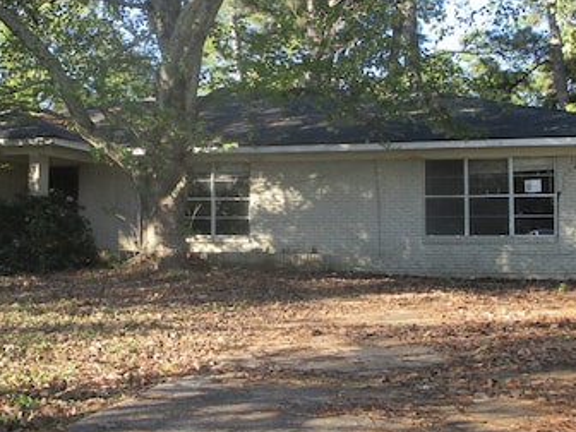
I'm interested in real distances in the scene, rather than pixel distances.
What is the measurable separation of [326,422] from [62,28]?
11920 millimetres

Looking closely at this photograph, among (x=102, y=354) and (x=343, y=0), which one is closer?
(x=102, y=354)

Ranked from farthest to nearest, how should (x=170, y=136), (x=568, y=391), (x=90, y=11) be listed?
(x=90, y=11) → (x=170, y=136) → (x=568, y=391)

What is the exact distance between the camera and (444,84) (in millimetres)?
17344

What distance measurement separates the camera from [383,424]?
6359 mm

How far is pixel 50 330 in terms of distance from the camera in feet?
32.8

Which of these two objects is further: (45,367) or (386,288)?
(386,288)

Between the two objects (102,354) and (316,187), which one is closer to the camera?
(102,354)

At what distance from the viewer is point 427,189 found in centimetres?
1864

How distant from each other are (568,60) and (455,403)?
2863 centimetres

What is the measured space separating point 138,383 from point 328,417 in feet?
5.52

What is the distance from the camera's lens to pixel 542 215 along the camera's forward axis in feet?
59.1

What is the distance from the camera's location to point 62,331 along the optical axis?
987cm

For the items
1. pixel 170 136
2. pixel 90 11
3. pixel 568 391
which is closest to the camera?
pixel 568 391

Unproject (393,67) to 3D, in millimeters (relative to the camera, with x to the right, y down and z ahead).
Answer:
(1796, -2543, 16512)

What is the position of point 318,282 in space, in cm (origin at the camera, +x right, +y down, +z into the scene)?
(50, 112, 1651)

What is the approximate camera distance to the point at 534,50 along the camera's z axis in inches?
1357

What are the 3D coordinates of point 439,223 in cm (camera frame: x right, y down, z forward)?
(288, 14, 1862)

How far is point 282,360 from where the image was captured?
8.53 meters

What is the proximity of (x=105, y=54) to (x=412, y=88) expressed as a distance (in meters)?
5.38

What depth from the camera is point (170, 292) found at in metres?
14.0

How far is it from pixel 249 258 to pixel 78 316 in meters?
8.46

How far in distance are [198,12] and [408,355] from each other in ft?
26.9
